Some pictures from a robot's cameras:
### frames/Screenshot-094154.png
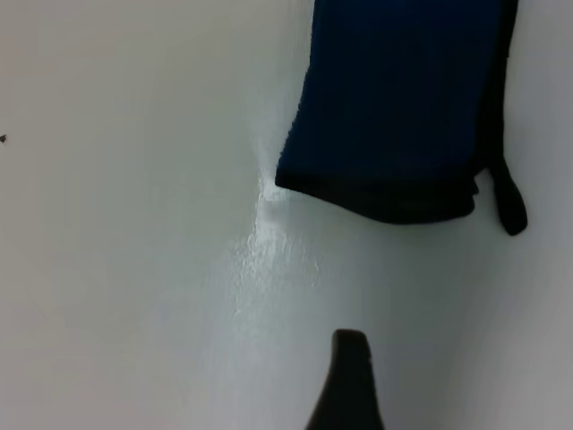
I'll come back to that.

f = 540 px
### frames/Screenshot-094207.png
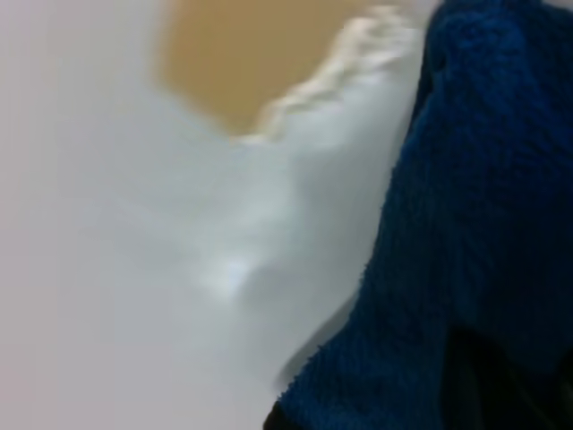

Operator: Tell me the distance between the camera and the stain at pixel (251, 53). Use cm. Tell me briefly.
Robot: 12.0 cm, roughly.
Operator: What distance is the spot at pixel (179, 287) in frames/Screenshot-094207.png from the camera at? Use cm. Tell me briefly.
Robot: Roughly 14.7 cm.
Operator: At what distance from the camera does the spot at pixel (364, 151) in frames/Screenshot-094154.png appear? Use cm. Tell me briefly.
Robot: I'd say 27.4 cm.
